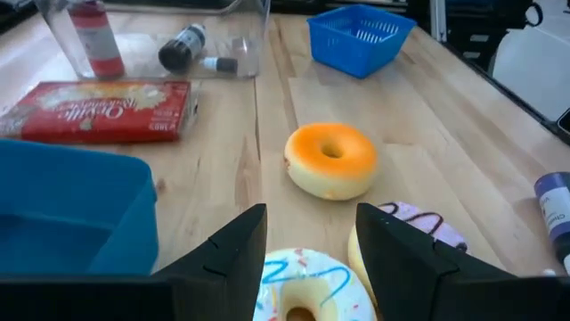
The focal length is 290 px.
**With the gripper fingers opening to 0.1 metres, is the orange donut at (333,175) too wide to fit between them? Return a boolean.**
false

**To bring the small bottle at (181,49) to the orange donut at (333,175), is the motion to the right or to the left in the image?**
right

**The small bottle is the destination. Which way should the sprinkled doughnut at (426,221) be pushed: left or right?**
left

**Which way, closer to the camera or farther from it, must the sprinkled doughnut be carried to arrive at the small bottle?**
farther

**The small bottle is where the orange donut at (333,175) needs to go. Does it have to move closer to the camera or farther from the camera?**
farther

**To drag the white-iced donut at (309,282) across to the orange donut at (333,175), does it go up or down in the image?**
up

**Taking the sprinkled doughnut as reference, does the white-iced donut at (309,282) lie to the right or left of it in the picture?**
left

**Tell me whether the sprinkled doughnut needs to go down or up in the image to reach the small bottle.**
up

